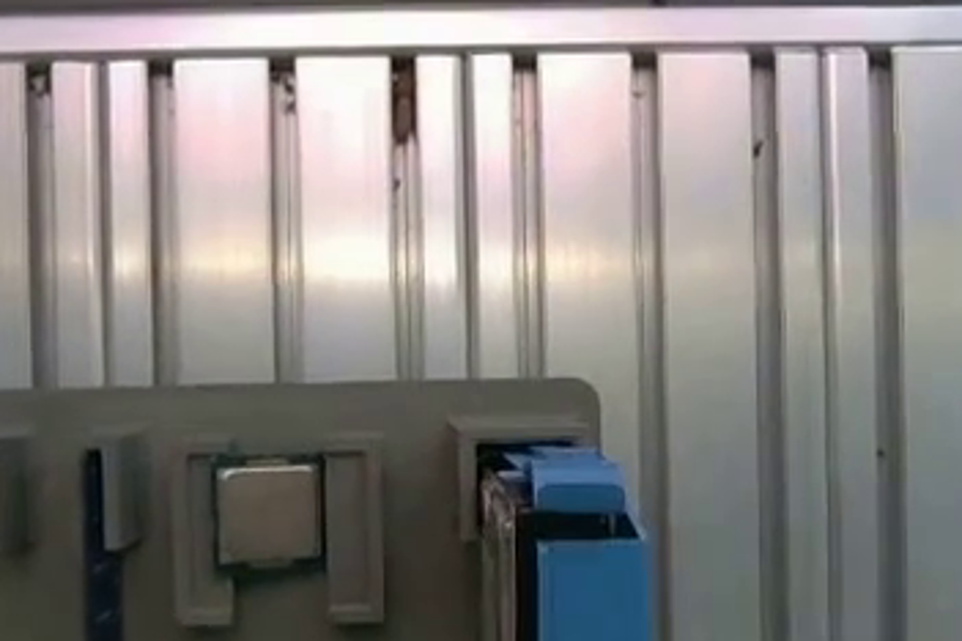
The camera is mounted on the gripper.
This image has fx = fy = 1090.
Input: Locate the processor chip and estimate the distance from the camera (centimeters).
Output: (267,513), 34.0cm
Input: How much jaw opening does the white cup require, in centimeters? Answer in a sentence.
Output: I don't see the white cup anywhere in the frame.
